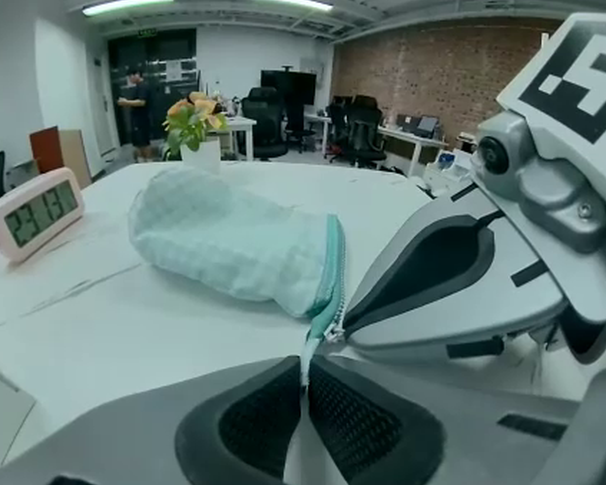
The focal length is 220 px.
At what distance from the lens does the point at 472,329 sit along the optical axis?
6.5 cm

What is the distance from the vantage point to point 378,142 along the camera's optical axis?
8.984 ft

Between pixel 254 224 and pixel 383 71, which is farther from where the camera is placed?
pixel 383 71

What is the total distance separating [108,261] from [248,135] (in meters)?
1.794

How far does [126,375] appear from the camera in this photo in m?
0.091

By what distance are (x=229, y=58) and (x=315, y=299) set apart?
16.719ft

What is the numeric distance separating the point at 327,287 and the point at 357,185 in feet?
0.940

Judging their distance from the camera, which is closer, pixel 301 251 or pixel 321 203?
pixel 301 251

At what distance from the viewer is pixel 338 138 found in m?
3.160

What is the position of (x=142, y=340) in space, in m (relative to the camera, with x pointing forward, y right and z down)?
(0.111, -0.102, 0.062)

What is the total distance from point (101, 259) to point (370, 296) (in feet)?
0.801

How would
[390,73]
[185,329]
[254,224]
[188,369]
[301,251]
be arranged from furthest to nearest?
[390,73] > [254,224] > [301,251] > [185,329] > [188,369]

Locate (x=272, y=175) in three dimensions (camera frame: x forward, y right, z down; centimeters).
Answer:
(39.5, -5.6, -12.6)

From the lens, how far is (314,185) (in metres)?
0.363

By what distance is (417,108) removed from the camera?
2.521 m

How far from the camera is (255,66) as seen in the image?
11.916 ft

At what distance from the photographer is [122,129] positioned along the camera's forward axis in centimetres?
323.1

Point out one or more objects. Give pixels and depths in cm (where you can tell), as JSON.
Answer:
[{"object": "small pink clock", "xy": [40, 213]}, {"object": "pouch", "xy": [231, 250], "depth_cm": 14.1}]
